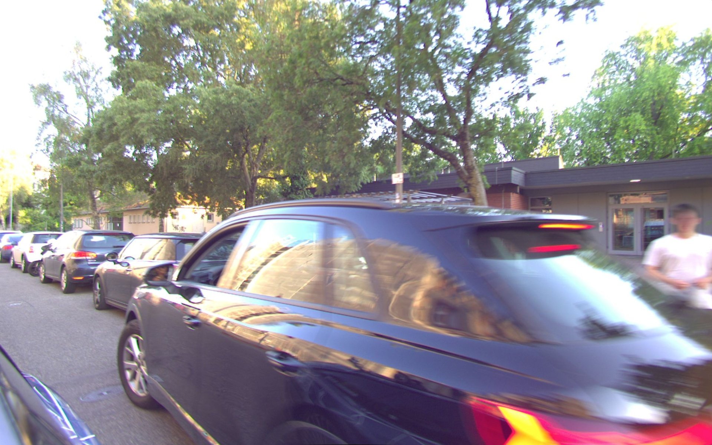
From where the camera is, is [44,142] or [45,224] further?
[45,224]

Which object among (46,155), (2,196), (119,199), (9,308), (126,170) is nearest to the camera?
(9,308)

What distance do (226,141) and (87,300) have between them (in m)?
6.98

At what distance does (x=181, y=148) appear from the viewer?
1539 centimetres

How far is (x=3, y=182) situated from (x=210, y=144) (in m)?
68.2

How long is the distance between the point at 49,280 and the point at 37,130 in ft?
79.8

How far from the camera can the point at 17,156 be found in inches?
2497

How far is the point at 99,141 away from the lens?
597 inches

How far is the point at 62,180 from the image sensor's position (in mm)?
25684

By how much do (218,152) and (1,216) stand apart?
69.7m

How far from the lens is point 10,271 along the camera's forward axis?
13.5 metres

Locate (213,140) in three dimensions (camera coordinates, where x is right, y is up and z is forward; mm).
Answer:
(-4718, 2695, 12731)

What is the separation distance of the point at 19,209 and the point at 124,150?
6475 centimetres

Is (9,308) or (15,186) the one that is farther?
(15,186)

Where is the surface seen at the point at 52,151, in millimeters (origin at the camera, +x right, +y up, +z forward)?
(-21662, 4964, 26882)

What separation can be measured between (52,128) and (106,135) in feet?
60.4

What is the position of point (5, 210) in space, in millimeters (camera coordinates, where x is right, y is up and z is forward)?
(-54783, 1677, 58774)

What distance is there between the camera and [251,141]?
1510 cm

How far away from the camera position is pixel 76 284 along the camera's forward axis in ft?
28.3

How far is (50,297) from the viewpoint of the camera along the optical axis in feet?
26.6

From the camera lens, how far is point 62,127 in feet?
81.8

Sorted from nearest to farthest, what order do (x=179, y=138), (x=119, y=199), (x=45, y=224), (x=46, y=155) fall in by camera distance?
(x=179, y=138), (x=46, y=155), (x=119, y=199), (x=45, y=224)
